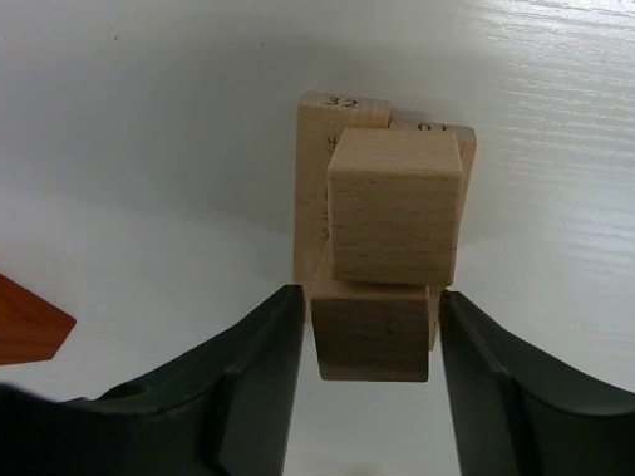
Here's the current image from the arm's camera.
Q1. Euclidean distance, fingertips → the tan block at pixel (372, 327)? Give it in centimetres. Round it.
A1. around 2 centimetres

